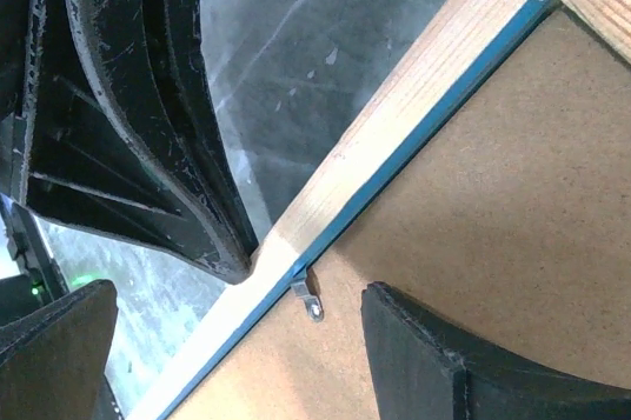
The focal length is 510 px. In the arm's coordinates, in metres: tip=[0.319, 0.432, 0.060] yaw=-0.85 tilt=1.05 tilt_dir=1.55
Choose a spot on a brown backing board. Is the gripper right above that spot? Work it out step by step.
Brown backing board: at (556, 225)
Spot straight below the gripper: (326, 268)
Offset right in the picture ~ 0.068 m
Offset up in the picture ~ 0.027 m
Picture right, in the arm's axes = (cos(yaw), sin(yaw)) = (cos(-0.85), sin(-0.85)) = (0.660, -0.751)
Picture up, in the arm's axes = (-sin(yaw), cos(yaw)) = (0.751, 0.660)
Move = offset right * picture right + offset up * picture up = 0.068 * (0.660, -0.751) + 0.027 * (0.751, 0.660) = (0.065, -0.033) m
Goal = tip + move = (0.319, 0.432) + (0.065, -0.033) = (0.384, 0.399) m
Length of the move = sqrt(0.065**2 + (-0.033)**2) = 0.073 m
Lined up (within 0.02 m)? 0.073 >= 0.02, so no
